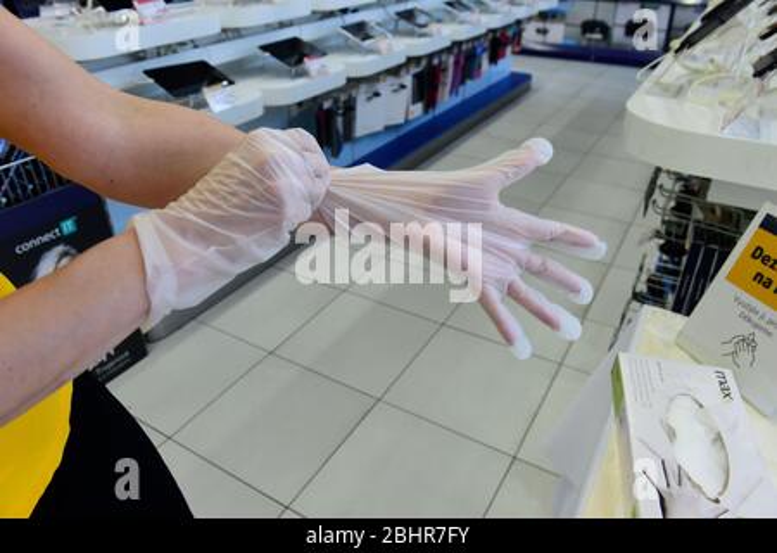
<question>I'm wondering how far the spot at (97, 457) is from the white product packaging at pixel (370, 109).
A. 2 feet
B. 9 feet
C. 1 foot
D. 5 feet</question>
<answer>D.</answer>
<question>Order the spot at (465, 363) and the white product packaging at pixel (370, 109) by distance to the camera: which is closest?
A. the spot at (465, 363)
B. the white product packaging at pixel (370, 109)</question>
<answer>A.</answer>
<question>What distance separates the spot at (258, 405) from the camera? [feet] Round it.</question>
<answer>4 feet.</answer>
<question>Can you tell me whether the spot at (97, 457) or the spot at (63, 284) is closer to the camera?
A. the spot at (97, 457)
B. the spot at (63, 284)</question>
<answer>B.</answer>
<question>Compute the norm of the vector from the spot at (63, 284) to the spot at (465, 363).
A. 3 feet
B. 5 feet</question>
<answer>A.</answer>
